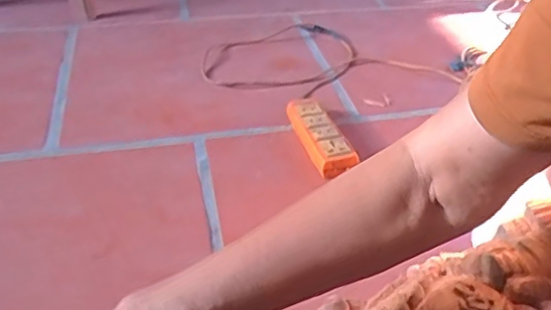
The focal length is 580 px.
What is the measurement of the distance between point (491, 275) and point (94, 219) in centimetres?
55.7

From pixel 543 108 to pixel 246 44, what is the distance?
1.06 metres

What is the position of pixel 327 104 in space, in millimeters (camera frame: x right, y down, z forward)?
(100, -97, 1091)

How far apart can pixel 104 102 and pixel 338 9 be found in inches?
27.73

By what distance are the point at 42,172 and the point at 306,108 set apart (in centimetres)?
42.9

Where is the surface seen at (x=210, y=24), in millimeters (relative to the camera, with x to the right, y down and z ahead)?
(-156, -314, 1400)

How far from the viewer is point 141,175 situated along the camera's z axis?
2.987ft

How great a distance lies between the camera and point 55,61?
1.31 m

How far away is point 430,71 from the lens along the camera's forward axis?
1177 mm

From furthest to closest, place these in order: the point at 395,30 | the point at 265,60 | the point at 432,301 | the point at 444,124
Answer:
1. the point at 395,30
2. the point at 265,60
3. the point at 432,301
4. the point at 444,124

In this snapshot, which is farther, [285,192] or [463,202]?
[285,192]

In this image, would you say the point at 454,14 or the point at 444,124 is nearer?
the point at 444,124

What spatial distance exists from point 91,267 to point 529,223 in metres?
0.54

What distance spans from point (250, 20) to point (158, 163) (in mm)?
629

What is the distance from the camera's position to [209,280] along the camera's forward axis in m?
0.36

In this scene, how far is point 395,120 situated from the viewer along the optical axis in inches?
40.75

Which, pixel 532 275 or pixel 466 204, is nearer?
pixel 466 204

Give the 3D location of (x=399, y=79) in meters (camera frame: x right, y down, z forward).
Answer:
(0.251, -0.154, 1.150)

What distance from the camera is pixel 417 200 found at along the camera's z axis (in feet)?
1.23

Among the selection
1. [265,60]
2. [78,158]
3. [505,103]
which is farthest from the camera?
[265,60]

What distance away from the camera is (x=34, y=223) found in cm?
81.0

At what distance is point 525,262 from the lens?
1.518 ft

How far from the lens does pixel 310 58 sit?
1.23 meters
